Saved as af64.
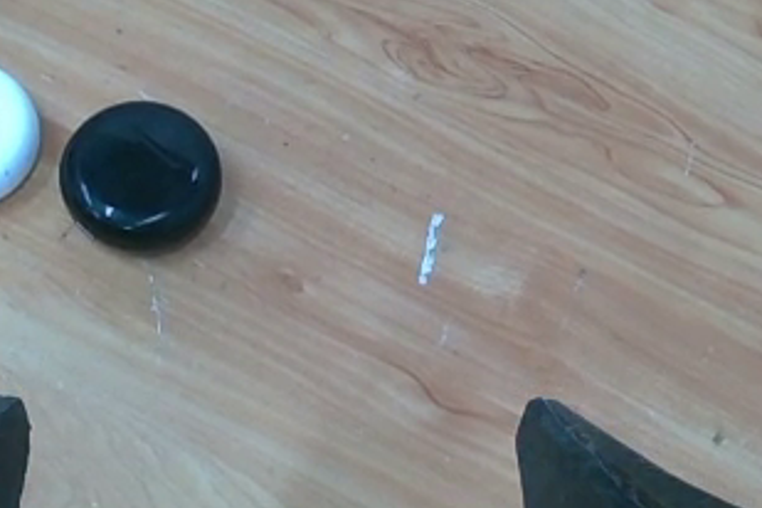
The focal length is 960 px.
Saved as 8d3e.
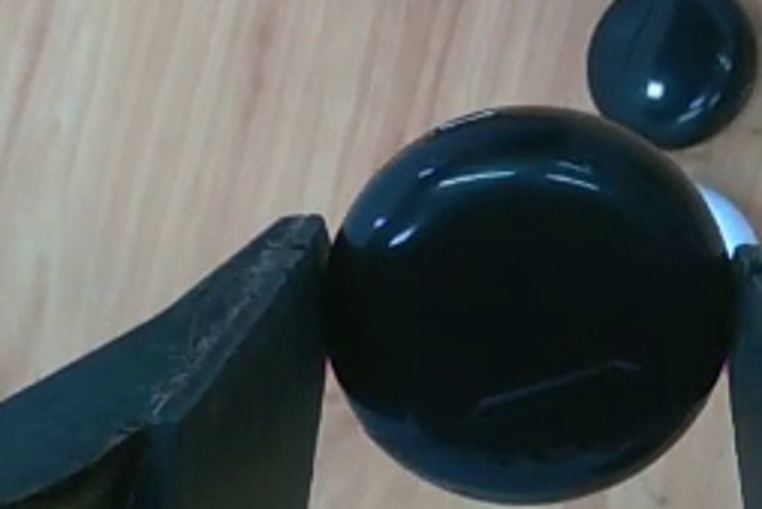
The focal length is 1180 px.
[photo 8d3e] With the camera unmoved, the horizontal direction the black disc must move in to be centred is left.
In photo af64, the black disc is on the left.
